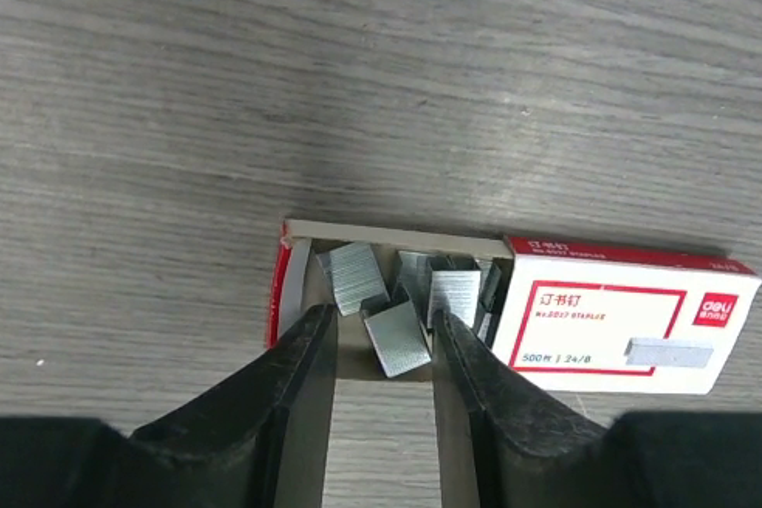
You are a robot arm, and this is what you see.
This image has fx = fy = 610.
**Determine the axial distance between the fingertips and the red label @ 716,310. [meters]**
The red label @ 716,310: 0.006 m.

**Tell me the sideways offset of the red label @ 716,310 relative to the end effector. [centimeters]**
Close to 8.7 cm right.

